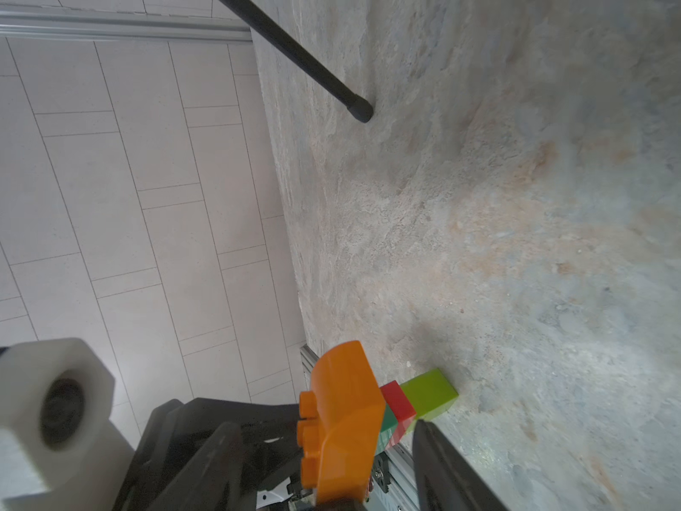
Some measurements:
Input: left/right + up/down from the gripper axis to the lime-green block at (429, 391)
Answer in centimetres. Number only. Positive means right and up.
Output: [10.2, -13.9]
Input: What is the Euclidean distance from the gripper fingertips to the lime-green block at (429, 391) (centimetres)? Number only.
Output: 22.4
